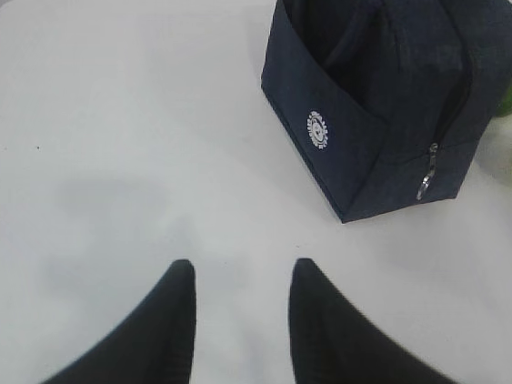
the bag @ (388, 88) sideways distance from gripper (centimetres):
right by 10.3
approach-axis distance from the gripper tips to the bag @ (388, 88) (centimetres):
20.9
